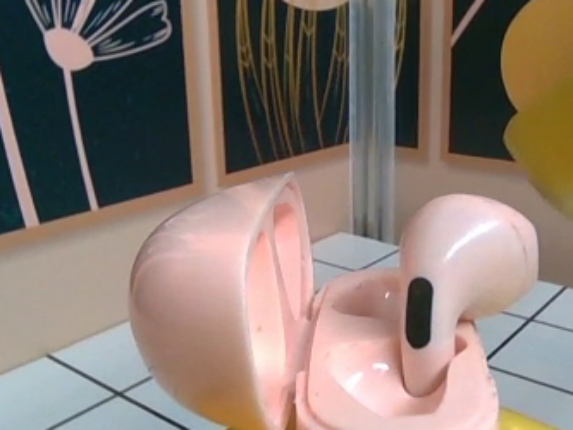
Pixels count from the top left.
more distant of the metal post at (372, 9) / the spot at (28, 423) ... The metal post at (372, 9).
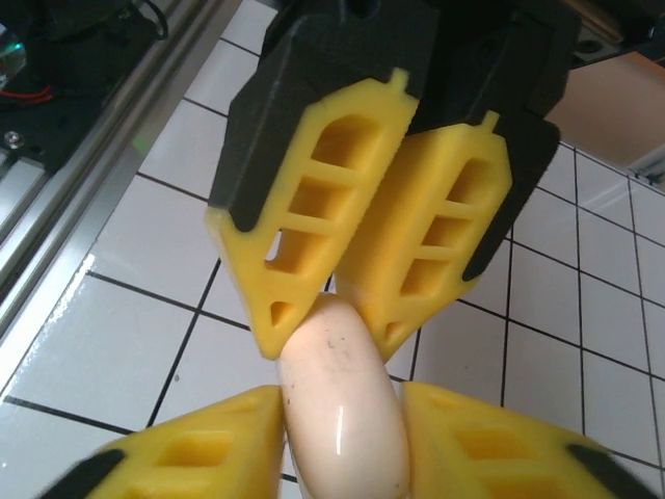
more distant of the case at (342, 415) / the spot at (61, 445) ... The spot at (61, 445).
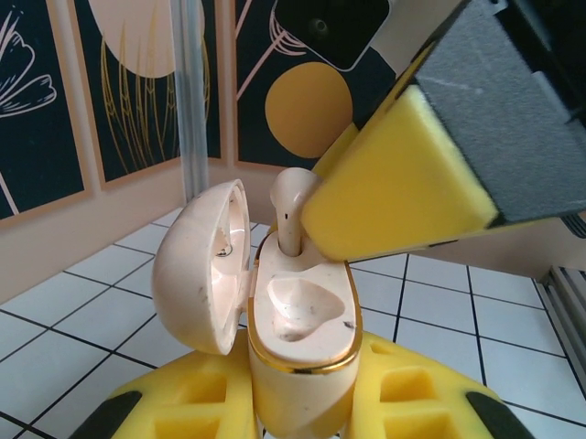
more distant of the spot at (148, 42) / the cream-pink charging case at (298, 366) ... The spot at (148, 42).
